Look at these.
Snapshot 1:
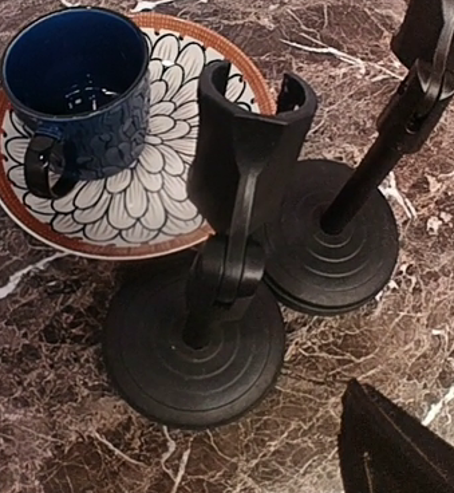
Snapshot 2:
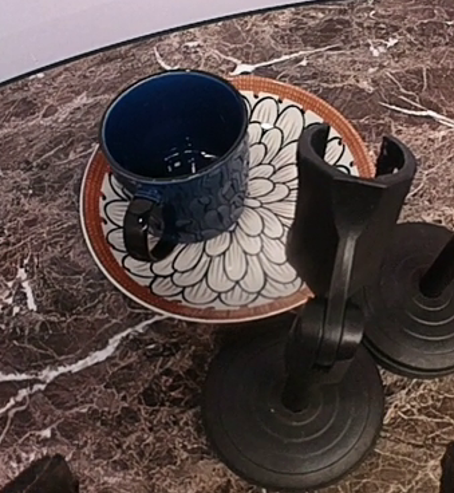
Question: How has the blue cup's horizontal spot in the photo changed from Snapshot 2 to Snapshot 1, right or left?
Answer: left

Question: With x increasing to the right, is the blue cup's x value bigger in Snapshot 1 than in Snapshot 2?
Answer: no

